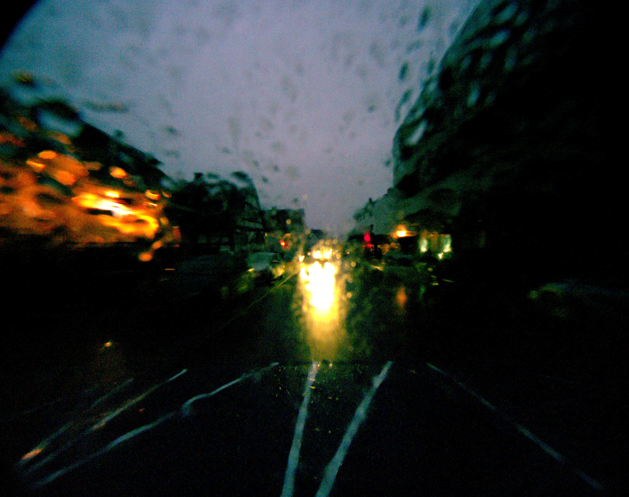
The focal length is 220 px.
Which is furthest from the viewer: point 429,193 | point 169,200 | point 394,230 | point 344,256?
point 344,256

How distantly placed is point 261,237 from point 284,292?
17400mm

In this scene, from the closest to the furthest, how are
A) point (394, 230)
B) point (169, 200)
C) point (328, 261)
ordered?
point (169, 200) → point (328, 261) → point (394, 230)

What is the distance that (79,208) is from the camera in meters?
8.18

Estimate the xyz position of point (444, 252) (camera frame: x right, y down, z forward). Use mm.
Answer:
(8823, 93, 15178)

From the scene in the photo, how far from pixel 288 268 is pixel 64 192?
45.5 feet

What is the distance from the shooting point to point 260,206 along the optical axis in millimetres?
24727

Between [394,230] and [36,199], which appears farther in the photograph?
[394,230]

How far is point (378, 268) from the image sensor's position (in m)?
18.7

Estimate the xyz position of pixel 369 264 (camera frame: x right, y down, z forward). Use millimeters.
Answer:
(5719, 1435, 23517)

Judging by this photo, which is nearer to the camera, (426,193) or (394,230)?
(426,193)

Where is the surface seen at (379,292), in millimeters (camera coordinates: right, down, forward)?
(2501, 1643, 8681)

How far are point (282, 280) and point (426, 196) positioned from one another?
9.86 meters

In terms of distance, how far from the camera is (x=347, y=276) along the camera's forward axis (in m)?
14.0

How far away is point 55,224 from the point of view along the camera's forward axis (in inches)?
300

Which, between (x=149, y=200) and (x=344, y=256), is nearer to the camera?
(x=149, y=200)

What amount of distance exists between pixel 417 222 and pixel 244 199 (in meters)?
15.1

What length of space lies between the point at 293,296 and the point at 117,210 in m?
8.76

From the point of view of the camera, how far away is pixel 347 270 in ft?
61.1

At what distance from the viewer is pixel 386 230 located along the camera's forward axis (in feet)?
129

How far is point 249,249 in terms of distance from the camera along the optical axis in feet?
72.5

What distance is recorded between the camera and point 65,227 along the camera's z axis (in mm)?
8625

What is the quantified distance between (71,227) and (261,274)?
7552 millimetres
